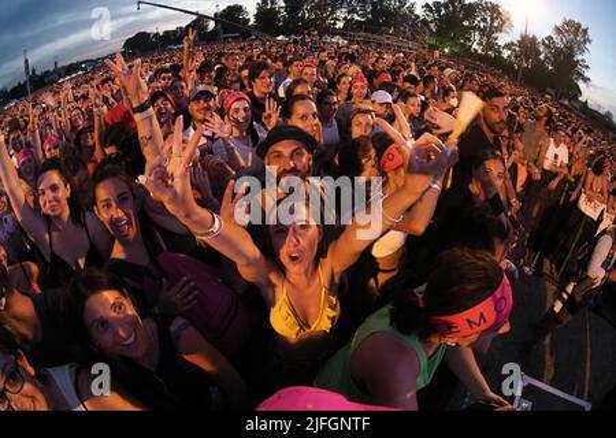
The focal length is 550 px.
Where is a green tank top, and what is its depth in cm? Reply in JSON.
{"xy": [367, 329], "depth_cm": 126.7}
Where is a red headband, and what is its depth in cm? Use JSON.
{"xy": [478, 315], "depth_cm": 118.1}
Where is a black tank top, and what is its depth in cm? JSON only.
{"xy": [166, 378], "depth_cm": 133.1}
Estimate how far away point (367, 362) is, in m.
1.207
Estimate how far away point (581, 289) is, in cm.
167.3
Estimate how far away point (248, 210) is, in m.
1.494
